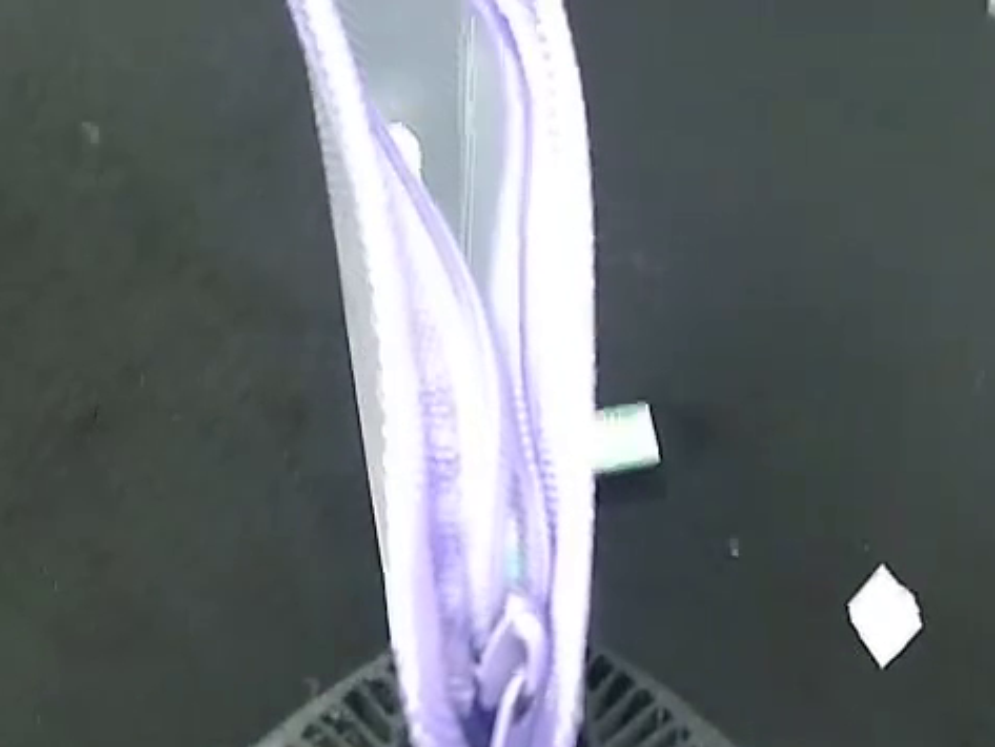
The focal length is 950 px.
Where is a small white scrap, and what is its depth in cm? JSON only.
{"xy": [886, 611], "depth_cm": 33.8}
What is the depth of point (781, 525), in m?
0.340
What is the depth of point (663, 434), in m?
0.342
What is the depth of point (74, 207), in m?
0.332
